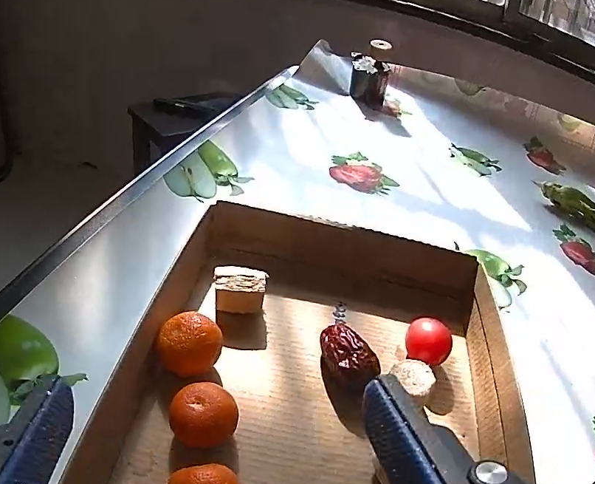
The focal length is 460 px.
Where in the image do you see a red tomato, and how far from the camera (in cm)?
(429, 341), 26.0 cm

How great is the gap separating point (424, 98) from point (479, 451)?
60.1cm

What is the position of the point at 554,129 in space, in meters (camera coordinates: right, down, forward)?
(0.436, -0.185, 0.656)

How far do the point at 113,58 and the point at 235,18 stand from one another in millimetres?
509

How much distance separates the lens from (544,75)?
1152 millimetres

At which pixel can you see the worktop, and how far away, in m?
(436, 204), 0.448 m

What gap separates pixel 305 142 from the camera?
1.690 feet

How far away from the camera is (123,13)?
1.381m

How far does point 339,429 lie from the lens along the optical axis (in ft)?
0.743

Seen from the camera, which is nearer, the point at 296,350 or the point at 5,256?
the point at 296,350

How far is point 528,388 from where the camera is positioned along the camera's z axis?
275mm

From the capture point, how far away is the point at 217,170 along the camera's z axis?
404 mm

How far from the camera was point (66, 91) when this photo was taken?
159.8 cm

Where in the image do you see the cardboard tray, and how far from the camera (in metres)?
(492,344), 0.266 metres

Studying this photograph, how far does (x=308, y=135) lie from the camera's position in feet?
1.748

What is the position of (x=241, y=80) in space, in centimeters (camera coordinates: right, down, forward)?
(-17.2, -53.4, 143.2)

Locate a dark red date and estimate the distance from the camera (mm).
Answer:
(345, 353), 243 mm

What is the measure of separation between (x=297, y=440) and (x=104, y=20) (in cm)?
164.8

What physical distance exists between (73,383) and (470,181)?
0.466 m

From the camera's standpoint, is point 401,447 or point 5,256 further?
point 5,256
